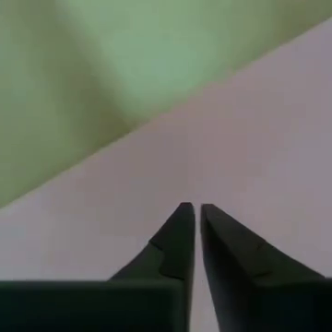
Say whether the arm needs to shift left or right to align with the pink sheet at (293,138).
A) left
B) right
B
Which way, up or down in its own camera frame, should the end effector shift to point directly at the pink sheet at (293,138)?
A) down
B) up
B
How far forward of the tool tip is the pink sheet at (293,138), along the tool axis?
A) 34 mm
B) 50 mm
A
